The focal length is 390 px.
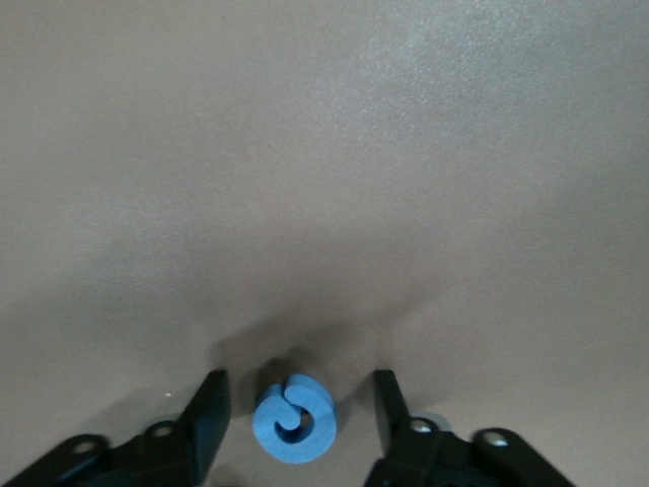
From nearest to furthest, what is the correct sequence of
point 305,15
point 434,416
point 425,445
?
point 425,445, point 305,15, point 434,416

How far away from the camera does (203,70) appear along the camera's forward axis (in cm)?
13.6

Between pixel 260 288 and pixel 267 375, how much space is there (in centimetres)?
3.5

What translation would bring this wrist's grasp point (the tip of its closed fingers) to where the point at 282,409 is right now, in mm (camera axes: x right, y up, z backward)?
(-6, -2, 16)

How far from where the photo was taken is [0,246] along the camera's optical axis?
0.146 metres

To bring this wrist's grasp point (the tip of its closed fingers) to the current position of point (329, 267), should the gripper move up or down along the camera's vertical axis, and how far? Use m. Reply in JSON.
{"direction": "up", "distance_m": 0.052}

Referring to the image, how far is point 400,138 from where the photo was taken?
13.8 cm

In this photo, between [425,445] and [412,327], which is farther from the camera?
[412,327]

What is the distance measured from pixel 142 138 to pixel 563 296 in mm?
165

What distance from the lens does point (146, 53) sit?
0.443ft

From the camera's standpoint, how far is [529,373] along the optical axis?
0.152 m

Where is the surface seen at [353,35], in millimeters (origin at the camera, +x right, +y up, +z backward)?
(9, 72, -133)

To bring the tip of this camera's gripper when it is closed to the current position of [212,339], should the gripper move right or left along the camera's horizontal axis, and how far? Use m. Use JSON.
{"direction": "left", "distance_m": 0.033}

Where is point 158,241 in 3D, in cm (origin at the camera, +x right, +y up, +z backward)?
(-6.2, 0.1, -14.5)

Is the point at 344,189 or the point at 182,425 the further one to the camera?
the point at 344,189

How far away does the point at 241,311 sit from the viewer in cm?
14.9

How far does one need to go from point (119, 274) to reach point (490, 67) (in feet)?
0.504

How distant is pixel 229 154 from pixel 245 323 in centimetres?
6.3

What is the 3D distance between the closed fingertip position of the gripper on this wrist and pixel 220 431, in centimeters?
3.5

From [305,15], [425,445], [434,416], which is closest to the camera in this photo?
[425,445]

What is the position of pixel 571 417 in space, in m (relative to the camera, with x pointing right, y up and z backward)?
(0.097, -0.068, -0.154)

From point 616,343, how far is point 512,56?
0.114 meters

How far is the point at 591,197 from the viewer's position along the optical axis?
0.141 metres

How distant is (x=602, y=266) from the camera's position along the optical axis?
14.5 centimetres

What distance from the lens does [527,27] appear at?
132mm

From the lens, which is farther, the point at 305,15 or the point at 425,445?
the point at 305,15

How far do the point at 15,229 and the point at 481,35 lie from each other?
182 millimetres
